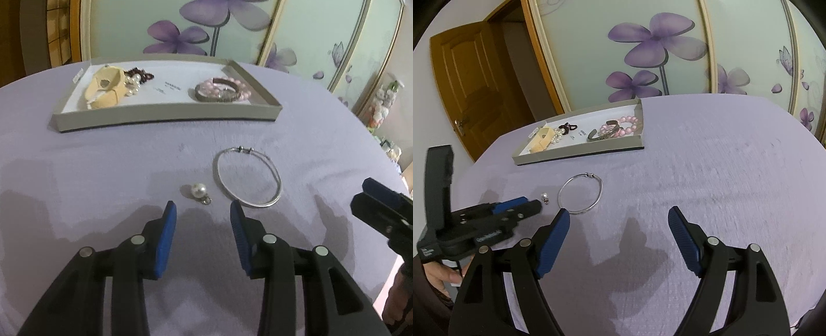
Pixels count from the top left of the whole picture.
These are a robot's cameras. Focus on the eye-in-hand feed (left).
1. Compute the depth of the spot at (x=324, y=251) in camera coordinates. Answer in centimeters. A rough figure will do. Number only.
6
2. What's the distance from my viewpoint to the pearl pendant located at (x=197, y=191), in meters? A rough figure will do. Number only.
0.14
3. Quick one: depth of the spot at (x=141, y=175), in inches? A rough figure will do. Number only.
6
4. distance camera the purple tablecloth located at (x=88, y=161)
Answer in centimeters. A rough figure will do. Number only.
14
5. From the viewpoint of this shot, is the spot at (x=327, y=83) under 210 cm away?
Yes.
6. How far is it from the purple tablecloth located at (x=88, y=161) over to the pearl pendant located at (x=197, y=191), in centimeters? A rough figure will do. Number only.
11
